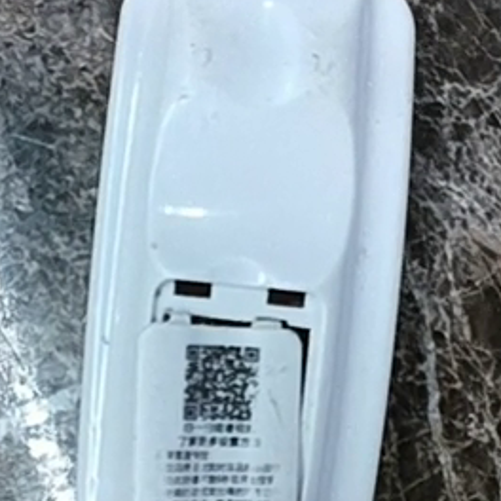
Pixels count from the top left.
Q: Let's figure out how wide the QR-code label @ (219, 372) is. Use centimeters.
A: 1.0
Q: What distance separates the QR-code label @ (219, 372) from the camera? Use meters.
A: 0.091
